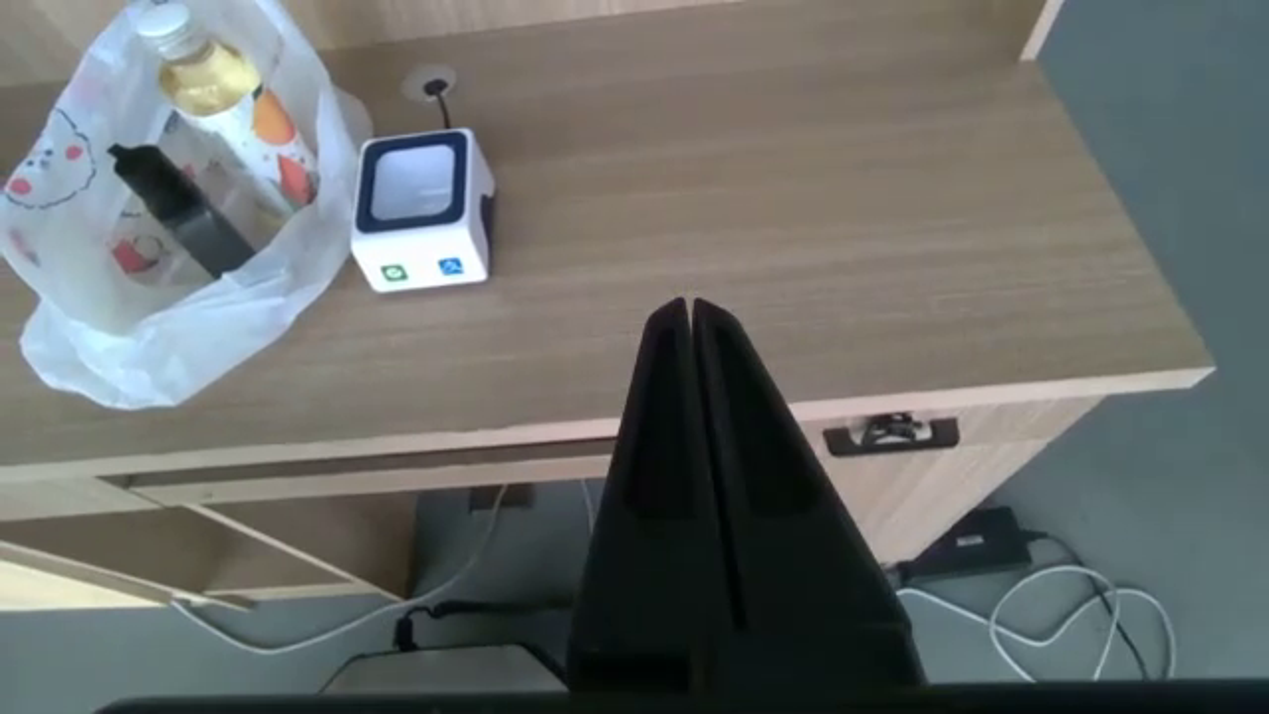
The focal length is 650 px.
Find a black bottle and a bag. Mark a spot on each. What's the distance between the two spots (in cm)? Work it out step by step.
Black bottle: pixel (169, 191), depth ≈ 45.2 cm
Bag: pixel (133, 336), depth ≈ 43.1 cm
Gap across the image ≈ 10.3 cm
Depth gap = 45.2 − 43.1 = 2.1 cm
Distance = √(gap across the image² + depth gap²) = √(10.3² + 2.1²) = 10.5 cm
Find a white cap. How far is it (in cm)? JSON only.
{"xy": [183, 40], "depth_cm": 44.5}
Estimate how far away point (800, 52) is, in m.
0.625
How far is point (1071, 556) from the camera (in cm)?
102.8
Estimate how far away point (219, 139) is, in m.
0.490
